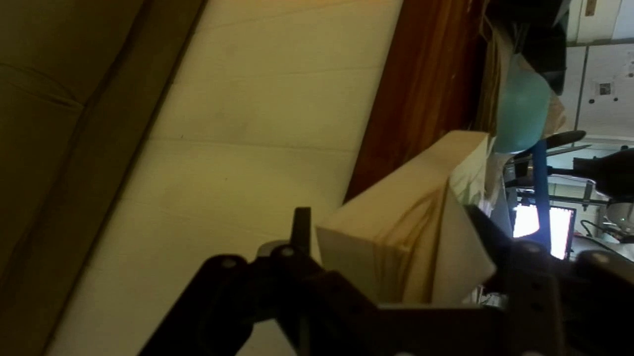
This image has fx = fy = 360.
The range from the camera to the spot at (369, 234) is 121 millimetres.
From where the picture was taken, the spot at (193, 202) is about 377 millimetres away.
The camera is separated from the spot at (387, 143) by 203 millimetres.
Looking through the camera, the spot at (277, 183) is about 331 millimetres away.
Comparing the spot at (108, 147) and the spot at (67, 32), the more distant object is the spot at (108, 147).
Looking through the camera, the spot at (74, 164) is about 378 millimetres away.
